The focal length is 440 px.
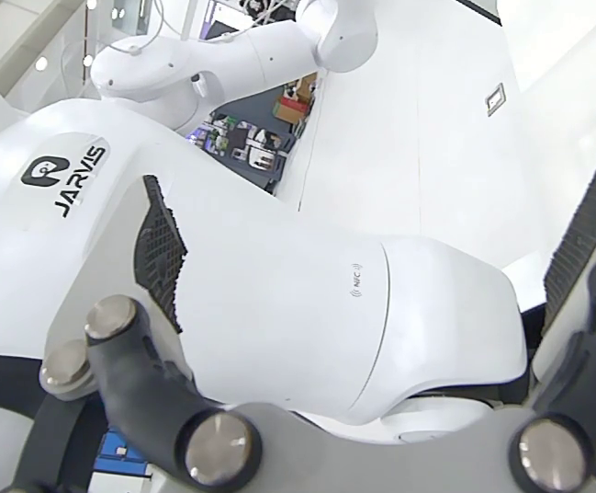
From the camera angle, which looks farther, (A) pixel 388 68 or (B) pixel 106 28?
(B) pixel 106 28

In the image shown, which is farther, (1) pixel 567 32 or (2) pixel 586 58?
(1) pixel 567 32

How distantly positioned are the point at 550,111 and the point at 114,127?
49.6 cm

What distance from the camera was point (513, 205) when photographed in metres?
1.625

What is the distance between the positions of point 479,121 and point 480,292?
5.719 ft

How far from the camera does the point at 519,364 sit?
510mm

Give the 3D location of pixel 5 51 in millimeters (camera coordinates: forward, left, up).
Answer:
(4578, 2882, 1899)

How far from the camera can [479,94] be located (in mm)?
2061

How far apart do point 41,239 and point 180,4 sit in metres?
6.403

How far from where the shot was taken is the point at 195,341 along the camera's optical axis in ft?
1.426

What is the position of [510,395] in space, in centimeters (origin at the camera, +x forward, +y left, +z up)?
(52.6, -24.4, -18.0)

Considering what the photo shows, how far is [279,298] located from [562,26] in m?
0.521

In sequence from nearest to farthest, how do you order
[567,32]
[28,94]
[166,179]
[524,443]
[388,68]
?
[524,443]
[166,179]
[567,32]
[388,68]
[28,94]

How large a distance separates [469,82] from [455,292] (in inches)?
81.38

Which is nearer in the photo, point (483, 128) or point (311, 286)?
point (311, 286)

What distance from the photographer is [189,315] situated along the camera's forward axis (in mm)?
431

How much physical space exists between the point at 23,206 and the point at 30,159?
0.149 ft

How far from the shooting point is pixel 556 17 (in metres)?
0.534

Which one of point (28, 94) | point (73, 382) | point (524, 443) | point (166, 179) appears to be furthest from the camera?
point (28, 94)

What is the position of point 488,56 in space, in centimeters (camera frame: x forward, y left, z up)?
(206.6, -95.6, 97.8)

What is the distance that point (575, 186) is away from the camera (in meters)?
0.441

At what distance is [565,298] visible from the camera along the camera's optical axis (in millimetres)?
80

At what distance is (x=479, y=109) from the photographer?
79.92 inches
